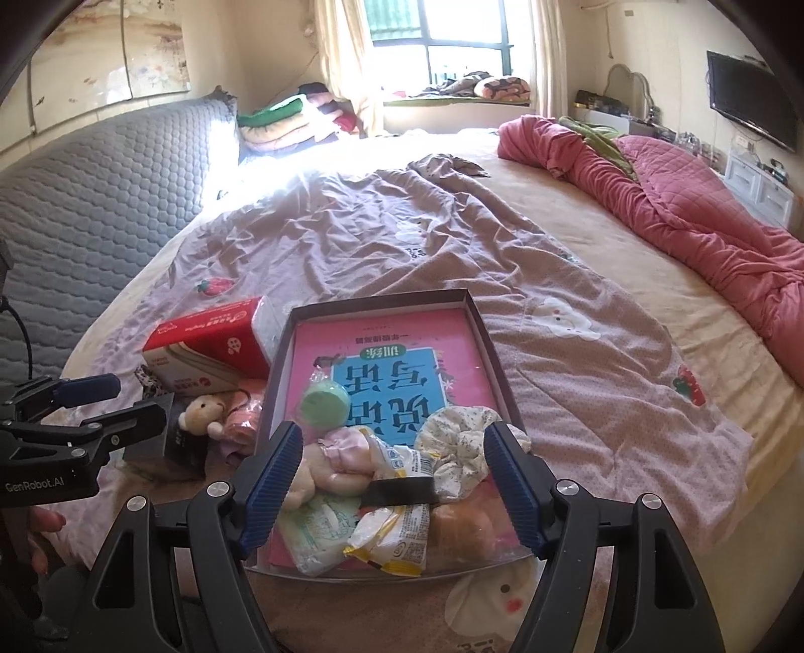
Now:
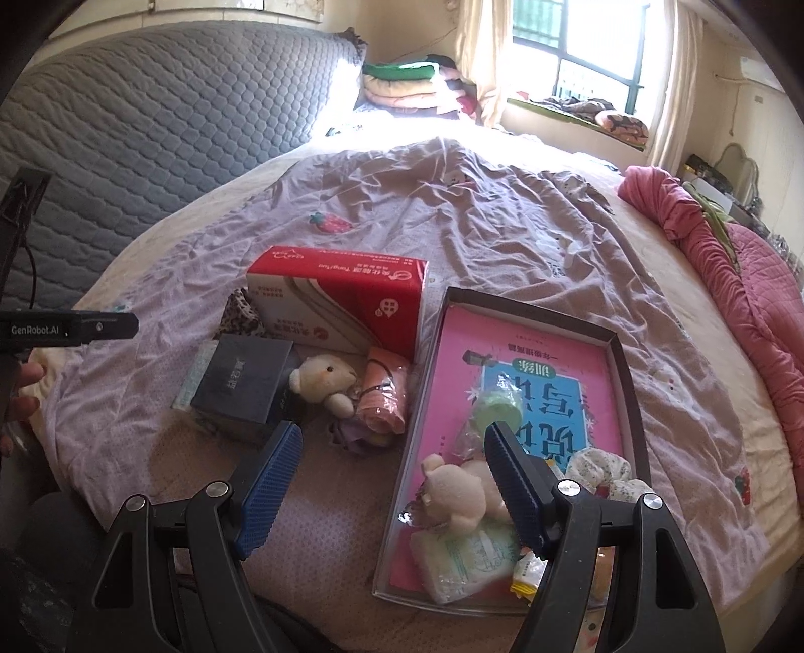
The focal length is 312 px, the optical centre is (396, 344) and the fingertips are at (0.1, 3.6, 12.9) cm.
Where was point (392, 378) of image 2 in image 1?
[250, 398]
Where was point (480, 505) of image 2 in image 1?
[304, 480]
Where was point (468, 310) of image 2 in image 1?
[314, 323]
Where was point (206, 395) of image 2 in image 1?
[129, 449]
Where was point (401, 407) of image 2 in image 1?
[256, 419]
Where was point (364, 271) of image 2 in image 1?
[213, 323]
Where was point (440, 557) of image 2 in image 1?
[291, 532]
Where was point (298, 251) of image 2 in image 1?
[173, 323]
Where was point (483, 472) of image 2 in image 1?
[310, 454]
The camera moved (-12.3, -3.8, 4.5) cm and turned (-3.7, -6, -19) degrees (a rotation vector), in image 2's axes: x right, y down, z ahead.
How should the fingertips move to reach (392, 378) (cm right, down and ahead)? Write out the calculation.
Match in image 1: (250, 398)
Lens distortion: too large to triangulate
Estimated depth ≈ 26.6 cm
Right of the camera = (x - centre x) · depth / focal length = (392 - 396) · 26.6 / 312 = -0.3 cm
Down from the camera = (y - centre y) · depth / focal length = (378 - 344) · 26.6 / 312 = 2.9 cm
From the fingertips = (right, down, depth) - fingertips = (-0.3, 2.9, 26.6) - (0.1, 3.6, 12.9) = (-0.4, -0.7, 13.7) cm
If I closed now, would that point be between the fingertips? no
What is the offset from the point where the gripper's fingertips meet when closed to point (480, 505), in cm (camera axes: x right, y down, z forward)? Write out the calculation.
Match in image 1: (304, 480)
Lens distortion: too large to triangulate
Estimated depth ≈ 16.8 cm
Right of the camera ≈ 5.2 cm
Down from the camera ≈ 9.9 cm
From the fingertips = (right, down, depth) - fingertips = (5.2, 9.9, 16.8) - (0.1, 3.6, 12.9) = (5.1, 6.3, 3.9) cm
If I closed now, would that point be between the fingertips? no
